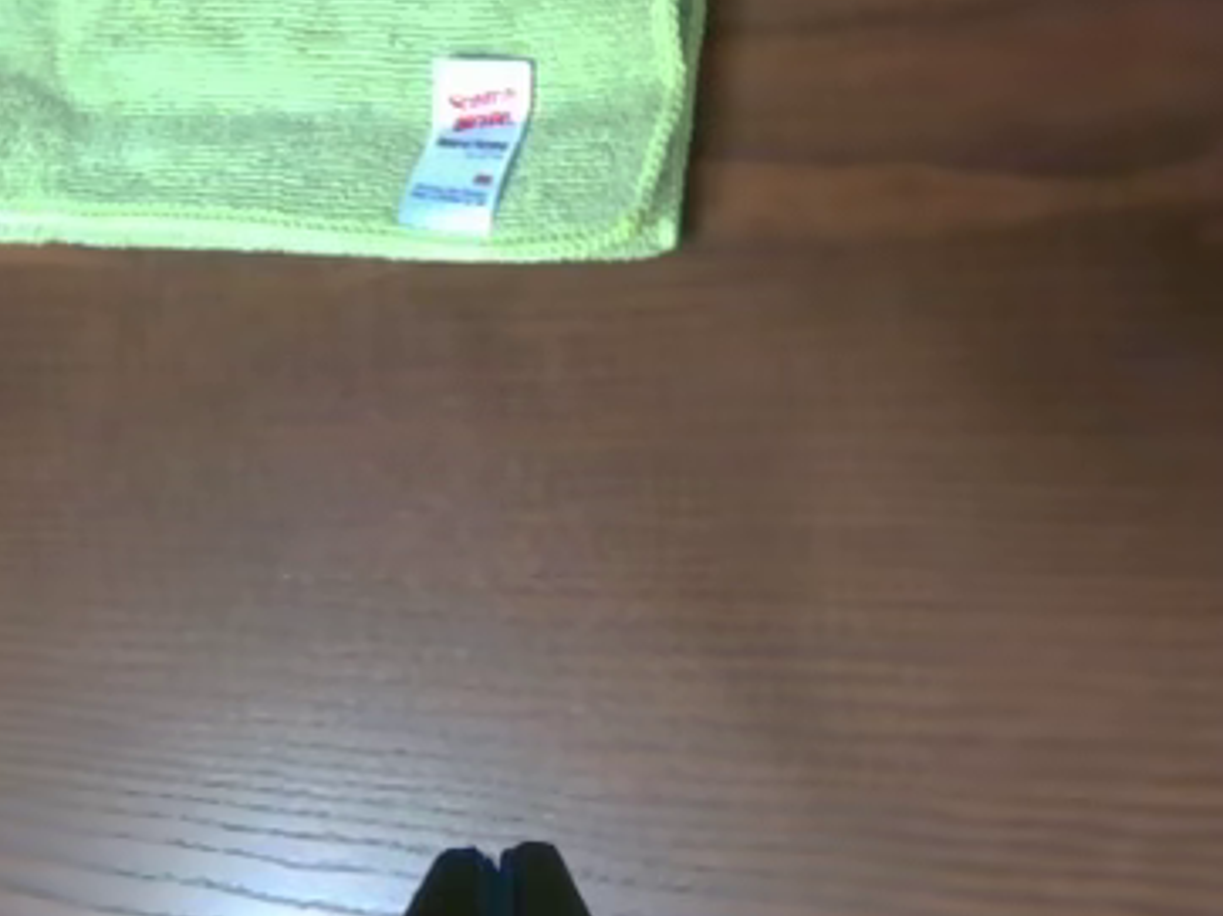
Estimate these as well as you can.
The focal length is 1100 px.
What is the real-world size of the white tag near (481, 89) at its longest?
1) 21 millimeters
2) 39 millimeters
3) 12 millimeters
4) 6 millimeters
2

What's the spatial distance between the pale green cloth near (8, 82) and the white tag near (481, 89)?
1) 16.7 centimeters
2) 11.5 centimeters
2

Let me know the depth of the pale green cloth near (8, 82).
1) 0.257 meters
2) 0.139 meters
1

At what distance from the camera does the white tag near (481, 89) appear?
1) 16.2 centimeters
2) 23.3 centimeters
2

